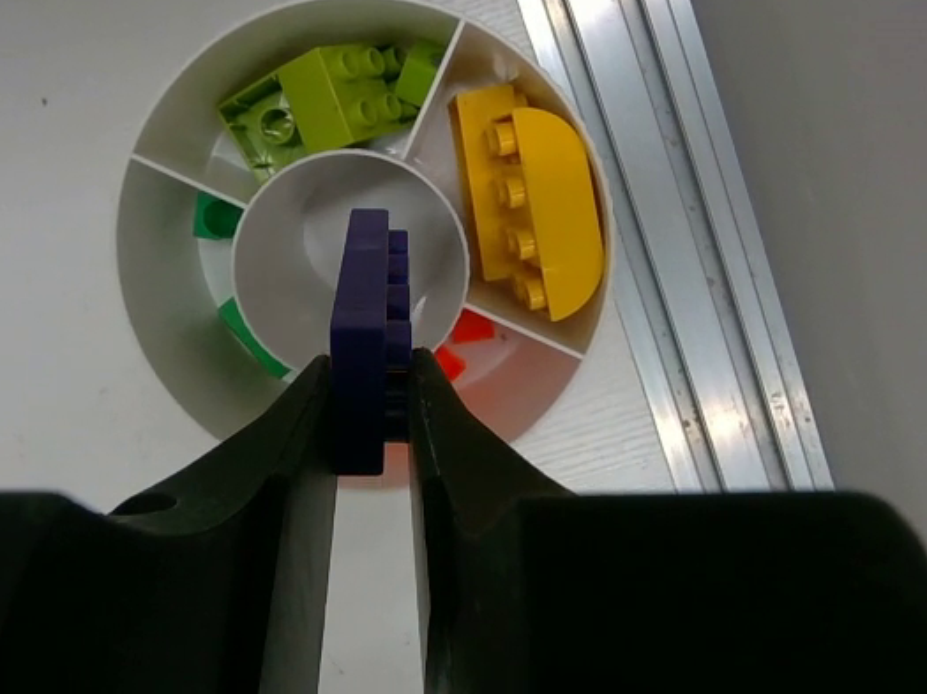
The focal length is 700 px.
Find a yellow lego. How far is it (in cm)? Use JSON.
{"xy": [523, 159], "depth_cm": 20.1}
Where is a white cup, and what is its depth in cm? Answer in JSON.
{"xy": [292, 286], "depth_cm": 22.2}
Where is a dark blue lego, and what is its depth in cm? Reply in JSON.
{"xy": [369, 331], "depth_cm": 13.2}
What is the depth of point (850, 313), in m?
0.266
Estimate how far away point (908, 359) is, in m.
0.243
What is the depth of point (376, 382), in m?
0.134
